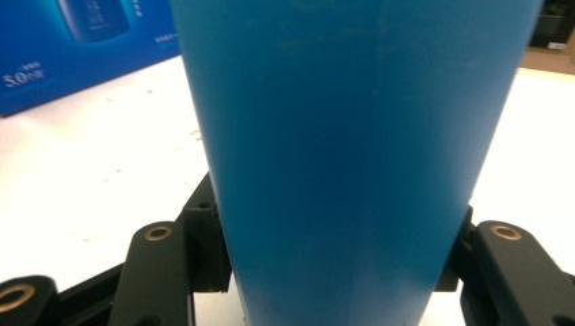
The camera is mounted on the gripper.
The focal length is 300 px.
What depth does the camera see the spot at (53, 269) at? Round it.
The spot at (53, 269) sits about 17 cm away.

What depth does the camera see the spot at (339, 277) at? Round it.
The spot at (339, 277) sits about 6 cm away.

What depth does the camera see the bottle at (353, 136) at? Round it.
The bottle at (353, 136) sits about 5 cm away.

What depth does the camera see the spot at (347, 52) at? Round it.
The spot at (347, 52) sits about 4 cm away.

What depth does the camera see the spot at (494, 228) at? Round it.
The spot at (494, 228) sits about 7 cm away.

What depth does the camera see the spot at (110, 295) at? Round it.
The spot at (110, 295) sits about 7 cm away.

